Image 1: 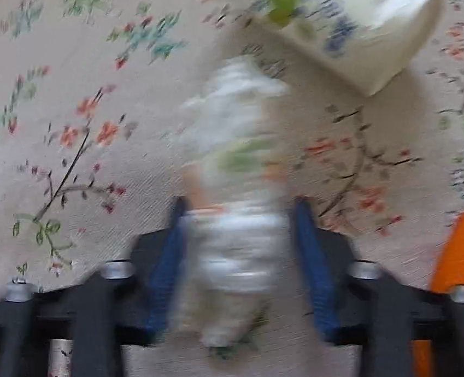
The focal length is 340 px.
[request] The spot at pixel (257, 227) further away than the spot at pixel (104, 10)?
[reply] No
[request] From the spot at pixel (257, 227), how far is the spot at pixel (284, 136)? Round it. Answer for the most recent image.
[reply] 5 cm
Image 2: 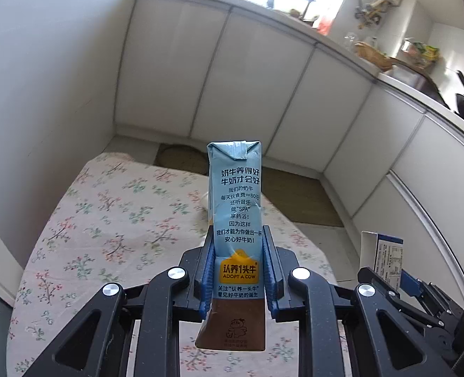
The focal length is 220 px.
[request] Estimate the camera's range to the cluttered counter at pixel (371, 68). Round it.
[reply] 80 cm
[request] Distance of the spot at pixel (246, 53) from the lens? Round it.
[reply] 78 cm
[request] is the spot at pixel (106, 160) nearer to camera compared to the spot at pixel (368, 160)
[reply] Yes
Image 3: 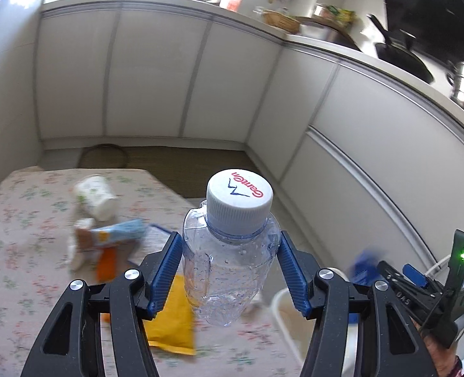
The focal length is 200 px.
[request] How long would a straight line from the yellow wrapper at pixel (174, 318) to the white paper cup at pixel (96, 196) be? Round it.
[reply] 24 cm
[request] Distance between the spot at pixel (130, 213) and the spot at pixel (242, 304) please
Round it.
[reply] 31 cm
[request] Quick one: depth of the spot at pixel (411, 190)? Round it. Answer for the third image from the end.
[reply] 12 cm
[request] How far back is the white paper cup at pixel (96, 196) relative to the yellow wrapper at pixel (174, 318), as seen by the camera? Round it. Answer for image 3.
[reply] 6 cm
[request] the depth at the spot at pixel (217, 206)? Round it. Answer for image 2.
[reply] 11 cm
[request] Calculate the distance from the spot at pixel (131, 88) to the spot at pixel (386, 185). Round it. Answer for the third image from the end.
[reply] 12 cm
